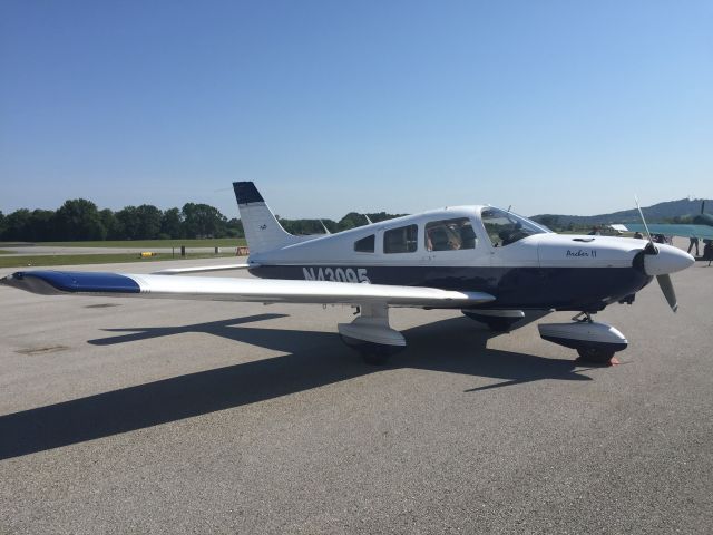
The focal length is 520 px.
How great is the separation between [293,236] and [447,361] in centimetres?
537

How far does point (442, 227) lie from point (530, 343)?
2.26 metres

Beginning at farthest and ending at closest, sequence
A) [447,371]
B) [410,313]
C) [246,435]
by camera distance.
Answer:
[410,313] > [447,371] > [246,435]

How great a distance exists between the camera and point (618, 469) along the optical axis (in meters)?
3.68

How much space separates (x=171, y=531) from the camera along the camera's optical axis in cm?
299

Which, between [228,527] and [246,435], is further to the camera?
[246,435]

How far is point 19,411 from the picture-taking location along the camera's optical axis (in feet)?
17.1

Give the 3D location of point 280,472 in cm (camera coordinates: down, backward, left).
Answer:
(147, -376, 55)

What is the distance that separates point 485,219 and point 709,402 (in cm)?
379

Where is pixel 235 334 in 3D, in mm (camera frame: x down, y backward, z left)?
(1212, -9383, 2173)

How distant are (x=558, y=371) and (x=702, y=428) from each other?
201 cm

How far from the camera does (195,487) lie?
3.54m

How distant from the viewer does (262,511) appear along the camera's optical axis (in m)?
3.21

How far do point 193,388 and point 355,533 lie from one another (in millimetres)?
3550

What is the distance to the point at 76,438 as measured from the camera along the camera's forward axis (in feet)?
14.6

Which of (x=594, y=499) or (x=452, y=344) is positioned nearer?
(x=594, y=499)

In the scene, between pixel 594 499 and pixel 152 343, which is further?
pixel 152 343

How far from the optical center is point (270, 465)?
3.87m

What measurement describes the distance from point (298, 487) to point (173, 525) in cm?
82

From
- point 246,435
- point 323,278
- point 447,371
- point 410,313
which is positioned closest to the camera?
point 246,435

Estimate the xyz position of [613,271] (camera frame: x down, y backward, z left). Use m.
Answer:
(0.05, -6.68, -3.28)

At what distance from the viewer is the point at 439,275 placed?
318 inches

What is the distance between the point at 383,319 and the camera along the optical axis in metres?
7.21
